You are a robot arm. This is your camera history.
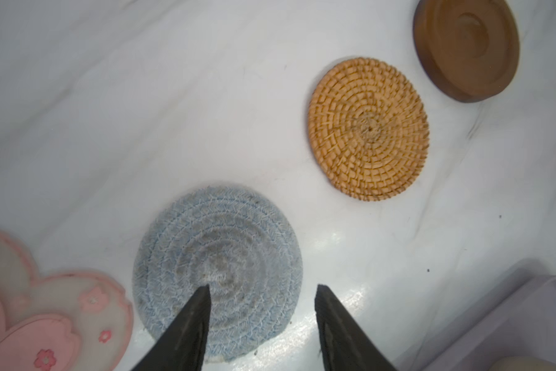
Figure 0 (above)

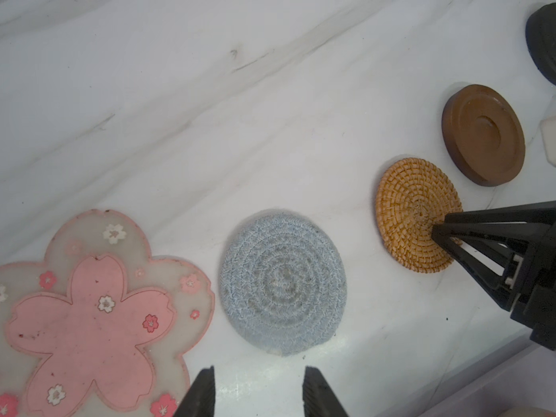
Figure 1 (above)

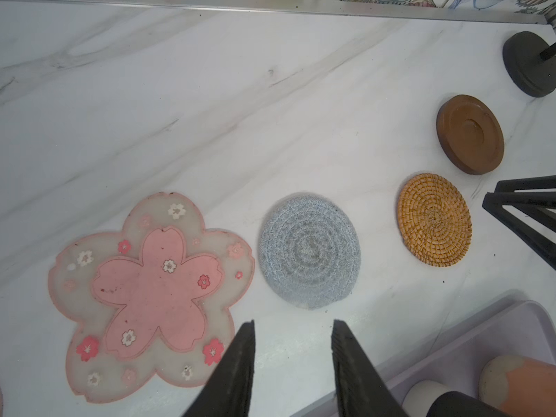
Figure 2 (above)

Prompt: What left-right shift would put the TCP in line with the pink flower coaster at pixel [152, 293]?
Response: left: 4.7 in

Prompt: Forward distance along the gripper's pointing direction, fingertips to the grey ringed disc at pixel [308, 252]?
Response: 4.9 in

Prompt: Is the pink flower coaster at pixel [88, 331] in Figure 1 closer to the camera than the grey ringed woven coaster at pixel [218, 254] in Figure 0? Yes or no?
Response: no

